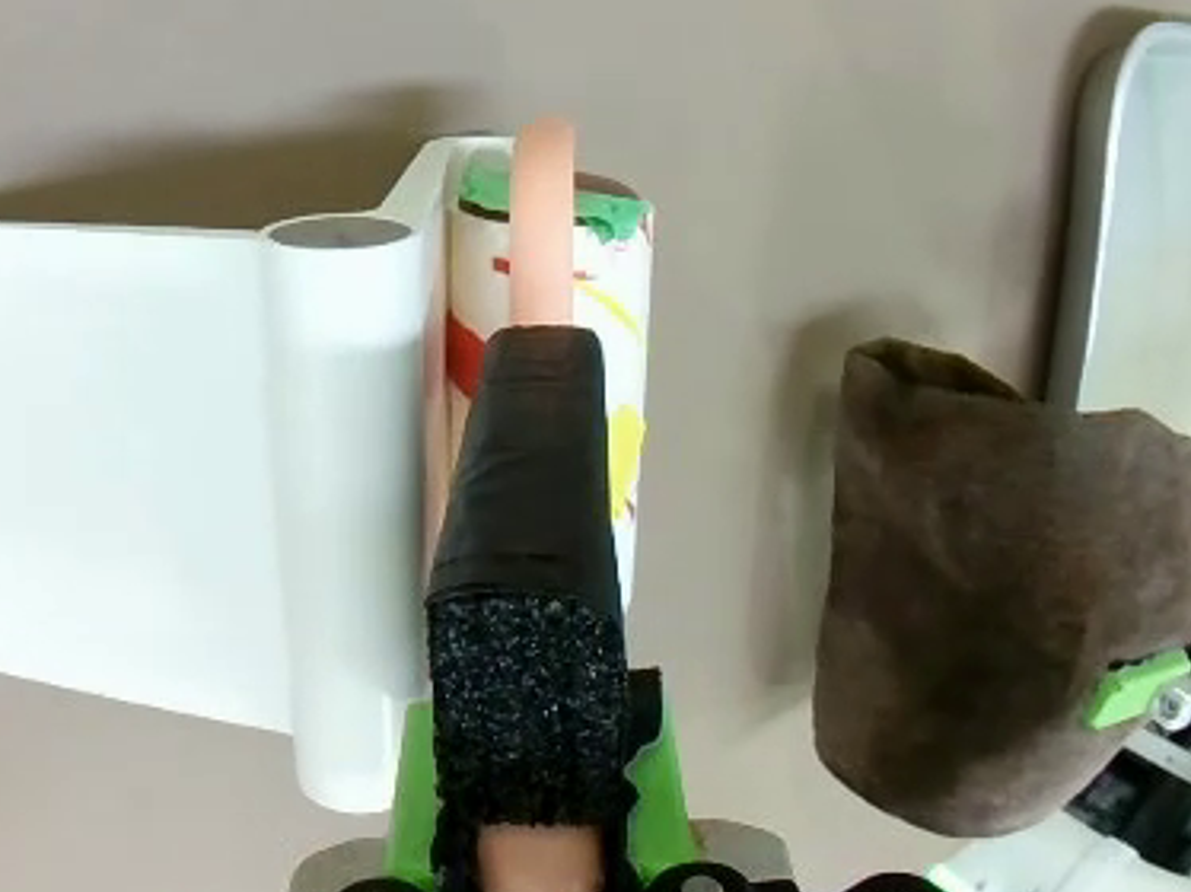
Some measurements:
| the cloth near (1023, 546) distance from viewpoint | 314 mm |
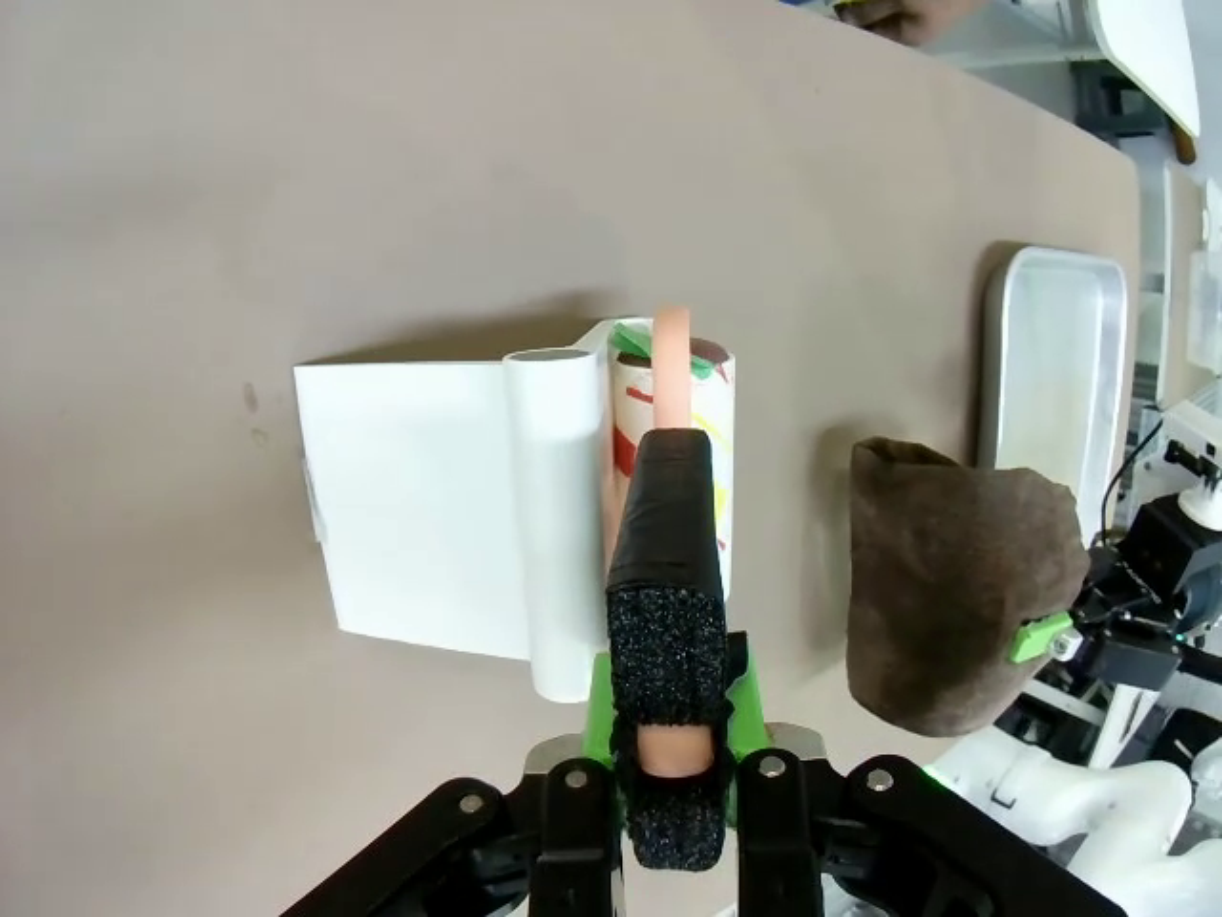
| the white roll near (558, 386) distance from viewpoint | 180 mm |
